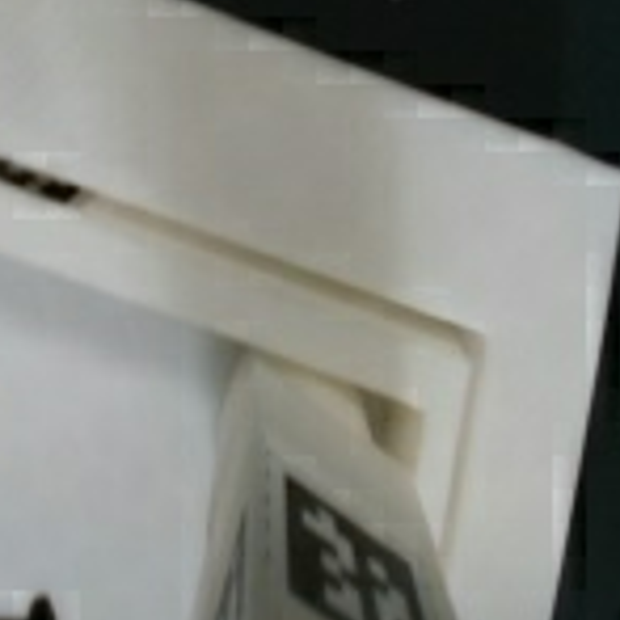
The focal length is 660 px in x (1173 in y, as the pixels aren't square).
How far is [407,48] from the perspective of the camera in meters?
0.14

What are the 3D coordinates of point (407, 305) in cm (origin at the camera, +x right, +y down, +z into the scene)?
(1.7, 0.0, 11.8)

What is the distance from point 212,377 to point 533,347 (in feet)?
0.21

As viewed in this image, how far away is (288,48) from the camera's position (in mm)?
111

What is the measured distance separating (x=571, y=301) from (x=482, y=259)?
0.66 inches

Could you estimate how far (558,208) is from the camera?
0.12 metres

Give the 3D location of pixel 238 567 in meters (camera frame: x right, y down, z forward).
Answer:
(-0.008, 0.017, 0.078)

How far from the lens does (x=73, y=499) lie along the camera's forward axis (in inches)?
5.74

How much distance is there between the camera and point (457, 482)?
0.12 meters

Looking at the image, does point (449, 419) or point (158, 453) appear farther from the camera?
point (158, 453)

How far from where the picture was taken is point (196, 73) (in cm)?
11.0

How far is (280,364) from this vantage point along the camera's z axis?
4.87 inches

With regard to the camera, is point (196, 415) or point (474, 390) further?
point (196, 415)

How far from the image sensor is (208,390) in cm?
14.4

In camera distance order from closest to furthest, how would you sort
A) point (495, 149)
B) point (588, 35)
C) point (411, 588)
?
point (411, 588) → point (495, 149) → point (588, 35)

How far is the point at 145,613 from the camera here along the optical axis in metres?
0.15

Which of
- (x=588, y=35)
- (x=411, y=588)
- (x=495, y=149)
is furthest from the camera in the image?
(x=588, y=35)

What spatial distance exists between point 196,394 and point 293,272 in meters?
0.04

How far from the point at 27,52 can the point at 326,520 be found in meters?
0.06

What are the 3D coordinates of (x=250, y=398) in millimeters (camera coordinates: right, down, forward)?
(-10, 8, 111)

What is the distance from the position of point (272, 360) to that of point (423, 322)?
0.03 m

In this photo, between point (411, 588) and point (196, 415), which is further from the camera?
point (196, 415)

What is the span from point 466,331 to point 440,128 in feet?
0.07
